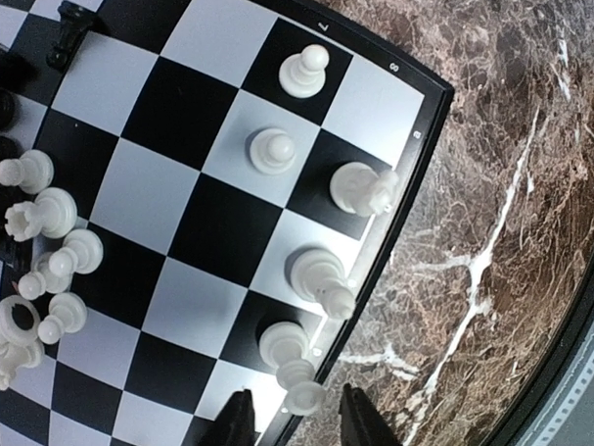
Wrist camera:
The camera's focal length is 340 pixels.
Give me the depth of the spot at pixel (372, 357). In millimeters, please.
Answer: ~154 millimeters
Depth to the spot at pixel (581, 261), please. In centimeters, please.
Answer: ~18.4 centimeters
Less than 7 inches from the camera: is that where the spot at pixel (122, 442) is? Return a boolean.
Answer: True
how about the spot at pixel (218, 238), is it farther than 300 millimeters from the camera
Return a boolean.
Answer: False
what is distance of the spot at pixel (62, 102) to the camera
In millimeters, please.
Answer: ~95 millimeters
